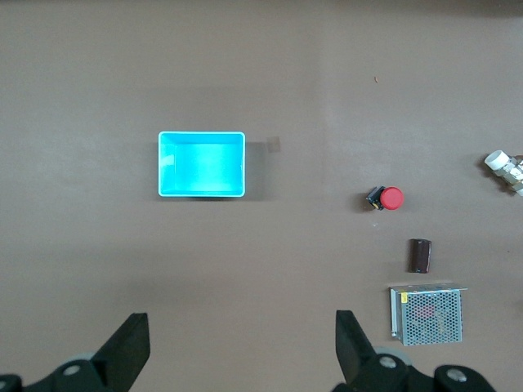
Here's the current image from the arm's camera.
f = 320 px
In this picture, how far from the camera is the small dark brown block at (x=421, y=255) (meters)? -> 0.585 meters.
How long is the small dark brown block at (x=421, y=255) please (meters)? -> 0.064 meters.
